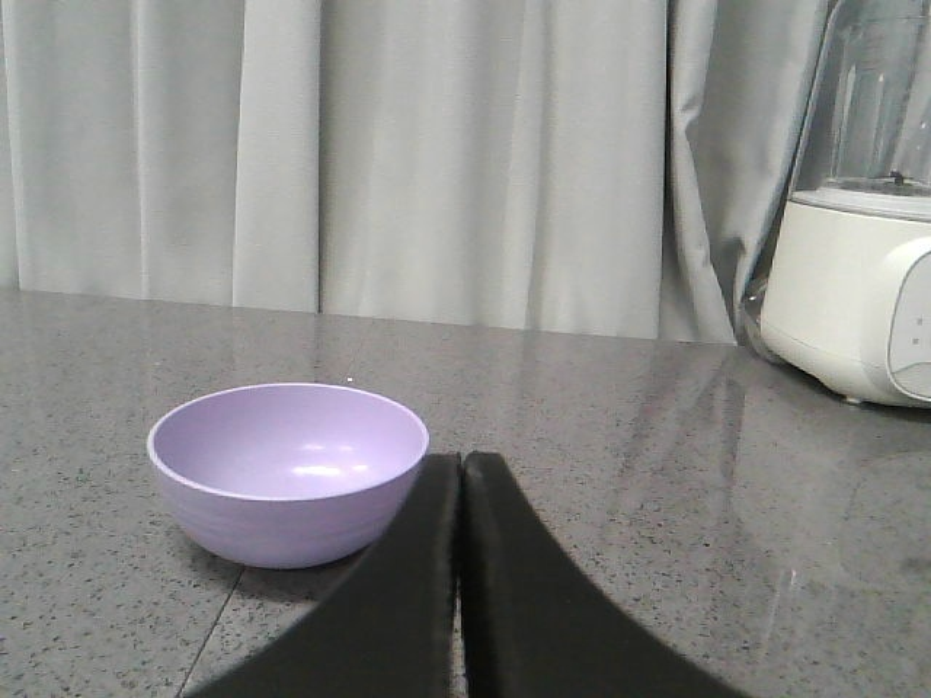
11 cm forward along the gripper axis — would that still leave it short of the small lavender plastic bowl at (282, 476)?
Yes.
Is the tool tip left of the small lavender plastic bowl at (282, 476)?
No.
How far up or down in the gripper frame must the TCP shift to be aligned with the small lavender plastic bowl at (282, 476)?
15.3 cm down.
